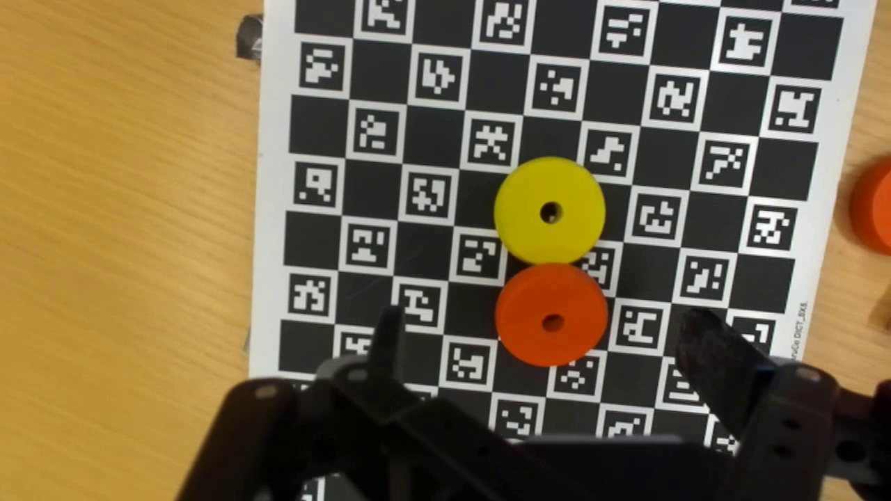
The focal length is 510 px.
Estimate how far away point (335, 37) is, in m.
0.172
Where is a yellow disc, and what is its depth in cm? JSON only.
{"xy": [537, 236], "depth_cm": 16.9}
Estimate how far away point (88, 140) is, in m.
0.206
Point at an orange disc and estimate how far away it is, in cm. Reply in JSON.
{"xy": [550, 298], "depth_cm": 16.6}
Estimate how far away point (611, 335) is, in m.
0.183
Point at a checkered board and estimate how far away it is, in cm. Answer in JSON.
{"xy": [435, 132], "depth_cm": 17.5}
